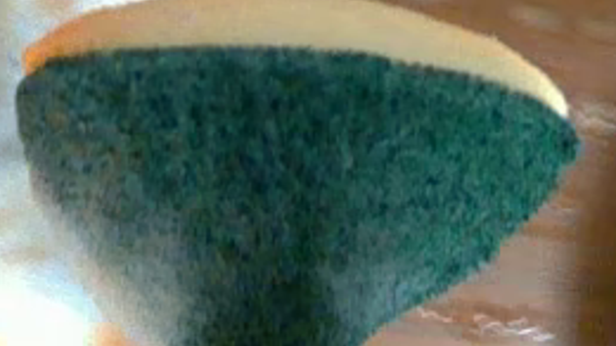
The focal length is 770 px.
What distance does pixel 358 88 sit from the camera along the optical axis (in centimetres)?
6.4

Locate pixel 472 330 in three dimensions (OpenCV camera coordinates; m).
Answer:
(0.058, 0.055, 0.281)

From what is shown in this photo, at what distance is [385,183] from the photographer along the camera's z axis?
68mm

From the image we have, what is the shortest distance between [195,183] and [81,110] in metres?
0.012

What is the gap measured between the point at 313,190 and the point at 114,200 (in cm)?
1.9

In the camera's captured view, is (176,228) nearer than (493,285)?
Yes

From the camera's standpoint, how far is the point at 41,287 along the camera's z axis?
10.56 inches

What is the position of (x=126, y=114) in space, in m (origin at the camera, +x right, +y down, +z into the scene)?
(-0.016, -0.005, 0.066)

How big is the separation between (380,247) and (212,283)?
16mm

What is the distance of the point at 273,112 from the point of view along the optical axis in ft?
0.210

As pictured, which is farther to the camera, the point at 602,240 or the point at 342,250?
the point at 602,240

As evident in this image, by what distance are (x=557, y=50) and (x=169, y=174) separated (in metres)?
0.220

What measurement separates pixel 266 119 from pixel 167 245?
1.6 centimetres

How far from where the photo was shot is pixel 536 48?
0.261m

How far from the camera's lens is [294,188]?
0.067 metres

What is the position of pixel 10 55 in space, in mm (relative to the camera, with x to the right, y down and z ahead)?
(-100, -39, 252)

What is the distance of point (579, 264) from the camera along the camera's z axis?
0.909 ft

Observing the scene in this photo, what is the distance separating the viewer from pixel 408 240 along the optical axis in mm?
72

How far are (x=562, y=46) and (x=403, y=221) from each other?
8.32 inches

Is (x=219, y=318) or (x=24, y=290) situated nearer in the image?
(x=219, y=318)

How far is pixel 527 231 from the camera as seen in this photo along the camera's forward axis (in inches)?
10.80
